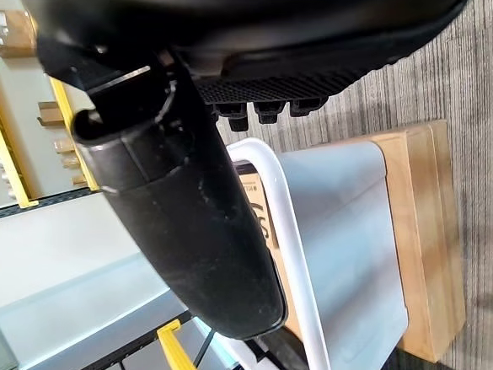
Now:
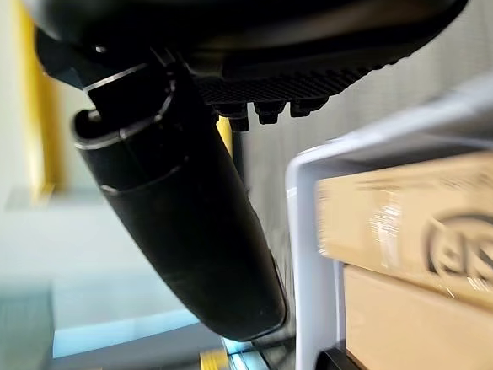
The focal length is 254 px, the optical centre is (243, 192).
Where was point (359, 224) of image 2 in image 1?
hidden
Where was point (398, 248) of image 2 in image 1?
hidden
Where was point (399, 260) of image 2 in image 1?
hidden
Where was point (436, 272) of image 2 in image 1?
hidden
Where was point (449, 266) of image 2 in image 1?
hidden
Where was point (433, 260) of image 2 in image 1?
hidden
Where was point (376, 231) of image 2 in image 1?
hidden
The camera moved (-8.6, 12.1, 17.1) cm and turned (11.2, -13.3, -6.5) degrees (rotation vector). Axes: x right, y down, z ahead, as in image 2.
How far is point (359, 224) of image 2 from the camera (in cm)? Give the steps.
In image 1: hidden, so can't triangulate
Estimated depth ~ 36.3 cm
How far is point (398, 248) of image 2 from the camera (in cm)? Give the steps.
In image 1: hidden, so can't triangulate
Estimated depth ~ 31.5 cm
